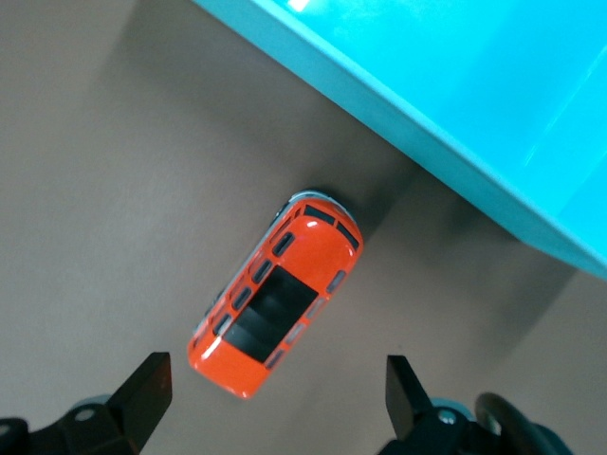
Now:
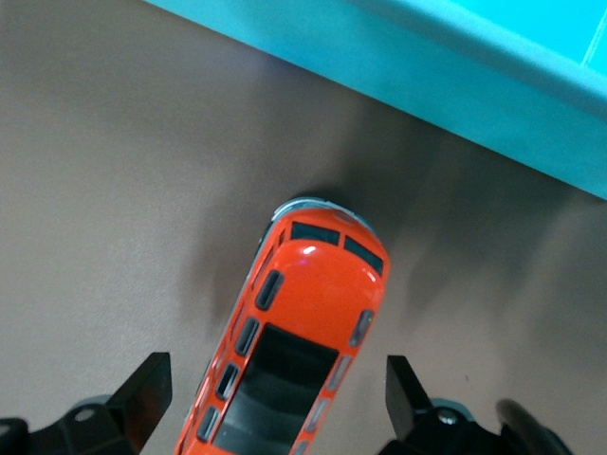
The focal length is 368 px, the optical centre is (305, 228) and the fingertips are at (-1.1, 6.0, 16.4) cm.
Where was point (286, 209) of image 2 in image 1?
[301, 195]
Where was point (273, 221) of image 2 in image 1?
[290, 202]
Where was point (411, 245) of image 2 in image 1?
[380, 241]
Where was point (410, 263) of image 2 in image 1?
[377, 253]
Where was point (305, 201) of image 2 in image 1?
[315, 193]
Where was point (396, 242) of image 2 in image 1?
[371, 237]
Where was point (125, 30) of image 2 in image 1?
[213, 46]
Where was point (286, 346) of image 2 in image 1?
[286, 283]
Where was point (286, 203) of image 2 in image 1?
[301, 192]
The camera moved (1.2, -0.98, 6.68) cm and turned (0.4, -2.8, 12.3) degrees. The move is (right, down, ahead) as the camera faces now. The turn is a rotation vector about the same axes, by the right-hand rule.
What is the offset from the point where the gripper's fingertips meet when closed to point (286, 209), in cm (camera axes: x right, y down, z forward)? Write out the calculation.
Match in image 1: (301, 195)
Lens distortion: small
With the camera's turn undone = (301, 195) rotated by (-0.4, 2.8, -12.3) degrees = (312, 197)
Disparity in x = 312 - 286 = 26 px
Pixels from centre = 312 - 305 = 7 px
Depth = (focal length * move right - pixels from centre * move ahead) / disparity = (368 * 1.2 - 7 * 6.68) / 26 = (441.6 - 46.76) / 26 = 394.84 / 26 = 15.2 cm
Right of the camera = (x - centre x) * depth / focal length = (286 - 305) * 15.2 / 368 = -0.8 cm
Down from the camera = (y - centre y) * depth / focal length = (209 - 228) * 15.2 / 368 = -0.8 cm
Offset = (right, down, depth) - fingertips = (-0.8, -0.8, 15.2) - (-1.1, 6.0, 16.4) = (0.3, -6.8, -1.2) cm
If I closed now, would that point be between the fingertips? no
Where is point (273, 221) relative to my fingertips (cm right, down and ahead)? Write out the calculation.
Match in image 1: (290, 202)
Lens distortion: small
With the camera's turn undone = (290, 202) rotated by (-0.4, 2.8, -12.3) degrees = (303, 206)
Disparity in x = 303 - 273 = 30 px
Pixels from centre = 303 - 305 = -2 px
Depth = (focal length * move right - pixels from centre * move ahead) / disparity = (368 * 1.2 - (-2) * 6.68) / 30 = (441.6 - (-13.36)) / 30 = 454.96 / 30 = 15.2 cm
Right of the camera = (x - centre x) * depth / focal length = (273 - 305) * 15.2 / 368 = -1.3 cm
Down from the camera = (y - centre y) * depth / focal length = (221 - 228) * 15.2 / 368 = -0.3 cm
Offset = (right, down, depth) - fingertips = (-1.3, -0.3, 15.2) - (-1.1, 6.0, 16.4) = (-0.2, -6.3, -1.2) cm
If I closed now, would that point be between the fingertips? no
